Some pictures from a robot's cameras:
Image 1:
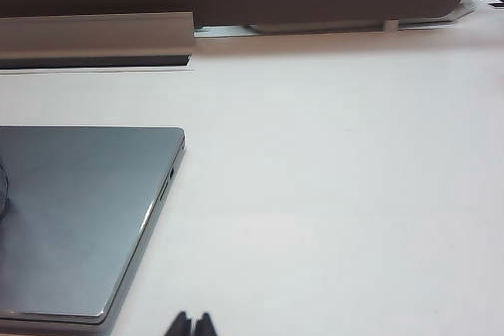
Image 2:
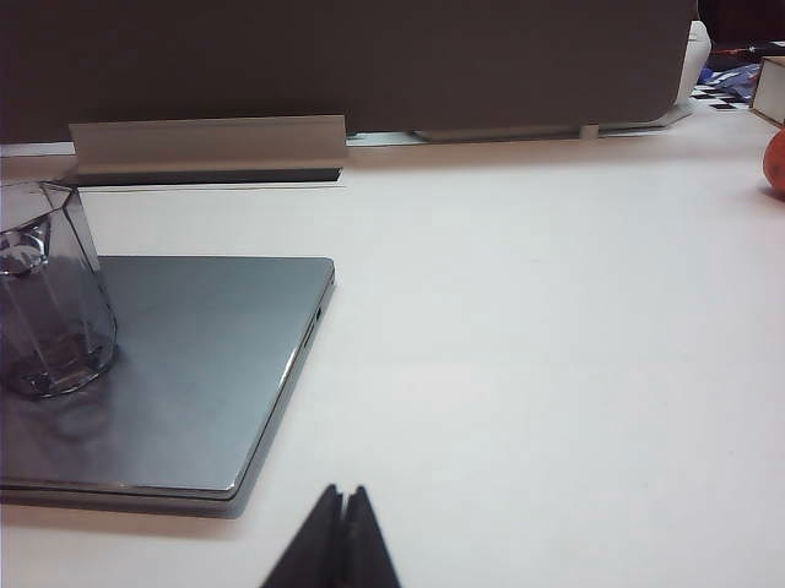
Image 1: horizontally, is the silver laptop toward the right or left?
Left
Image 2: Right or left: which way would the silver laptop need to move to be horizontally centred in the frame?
Right
